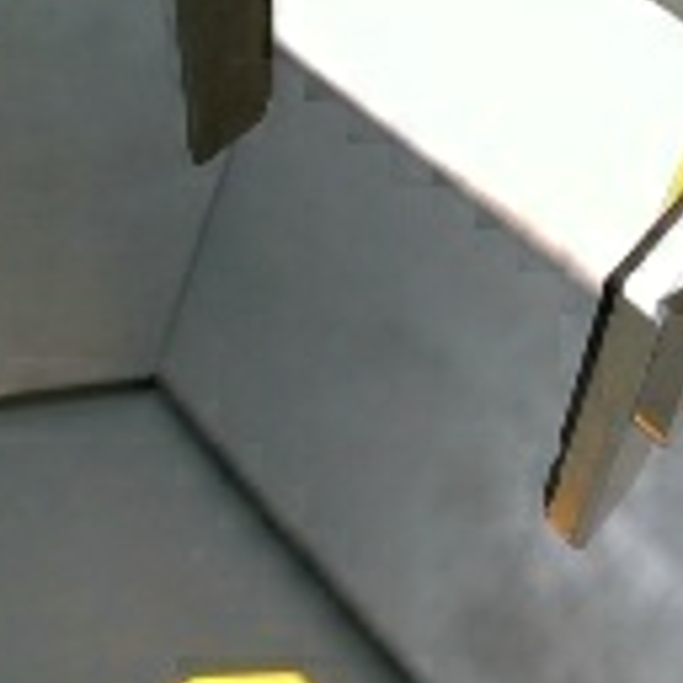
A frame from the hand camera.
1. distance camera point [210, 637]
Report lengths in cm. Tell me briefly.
The distance from the camera to point [210, 637] is 38.1 centimetres.
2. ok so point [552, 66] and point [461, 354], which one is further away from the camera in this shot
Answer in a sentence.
In this photo, of point [552, 66] and point [461, 354], the more distant one is point [552, 66].
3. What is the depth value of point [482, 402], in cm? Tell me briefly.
The camera is separated from point [482, 402] by 46.6 centimetres.
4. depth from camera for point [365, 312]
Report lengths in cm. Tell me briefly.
The picture puts point [365, 312] at a depth of 50.5 centimetres.
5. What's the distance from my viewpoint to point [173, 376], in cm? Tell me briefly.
Looking through the camera, point [173, 376] is about 51.1 centimetres away.
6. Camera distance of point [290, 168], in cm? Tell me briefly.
Along the camera's viewing axis, point [290, 168] is 56.3 centimetres out.
